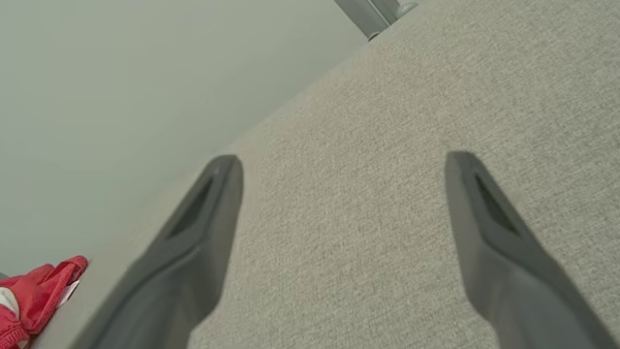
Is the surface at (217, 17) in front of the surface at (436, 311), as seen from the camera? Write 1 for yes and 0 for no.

0

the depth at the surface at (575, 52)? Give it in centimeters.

26.5 centimetres

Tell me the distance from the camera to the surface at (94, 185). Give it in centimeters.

100.8 centimetres

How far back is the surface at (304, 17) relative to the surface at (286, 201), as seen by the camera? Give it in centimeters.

40.0 centimetres

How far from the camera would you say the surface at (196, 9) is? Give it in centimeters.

77.0 centimetres

